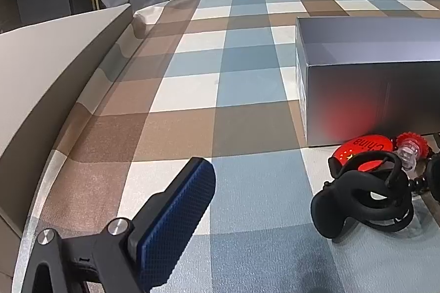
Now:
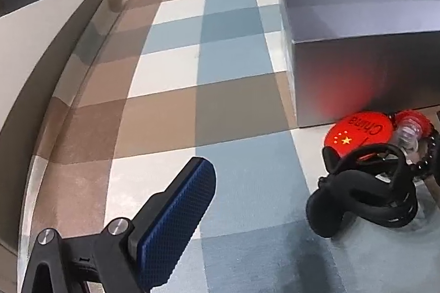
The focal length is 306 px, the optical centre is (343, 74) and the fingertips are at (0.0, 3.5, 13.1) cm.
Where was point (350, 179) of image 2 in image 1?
[352, 180]
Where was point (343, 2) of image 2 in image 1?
[352, 40]
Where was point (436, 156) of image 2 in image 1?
[432, 171]
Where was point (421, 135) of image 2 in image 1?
[420, 156]
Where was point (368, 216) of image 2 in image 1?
[368, 218]
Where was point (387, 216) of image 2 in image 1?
[385, 216]
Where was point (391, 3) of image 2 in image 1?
[396, 41]
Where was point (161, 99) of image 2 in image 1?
[181, 116]
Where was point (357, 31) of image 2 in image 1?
[364, 59]
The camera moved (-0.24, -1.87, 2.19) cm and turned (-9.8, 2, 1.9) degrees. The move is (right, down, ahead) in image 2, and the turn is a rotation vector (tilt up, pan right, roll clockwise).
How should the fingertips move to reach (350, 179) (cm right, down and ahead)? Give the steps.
Match in image 1: (352, 180)
Lens distortion: small
With the camera's turn undone = (352, 180) rotated by (9.8, -2, -1.9) degrees = (344, 124)
Parallax in y = 124 - 179 = -55 px
Pixels from centre = 124 - 74 = 50 px
Depth = (focal length · move down - pixels from centre · move ahead) / parallax = (306 · (-1.87) - 50 · 2.19) / (-55) = (-572.22 - 109.5) / (-55) = -681.72 / (-55) = 12.4 cm
Right of the camera = (x - centre x) · depth / focal length = (350 - 343) · 12.4 / 306 = 0.3 cm
Down from the camera = (y - centre y) · depth / focal length = (179 - 74) · 12.4 / 306 = 4.3 cm
Offset = (right, down, depth) - fingertips = (0.3, 4.3, 12.4) - (0.0, 3.5, 13.1) = (0.3, 0.8, -0.7) cm
Between the fingers? yes
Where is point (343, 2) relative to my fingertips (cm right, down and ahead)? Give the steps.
Match in image 1: (352, 40)
Lens distortion: too large to triangulate
Estimated depth ≈ 24.9 cm
Right of the camera ≈ -0.1 cm
Down from the camera ≈ -6.0 cm
Offset = (right, down, depth) - fingertips = (-0.1, -6.0, 24.9) - (0.0, 3.5, 13.1) = (-0.1, -9.5, 11.8) cm
Between the fingers? no
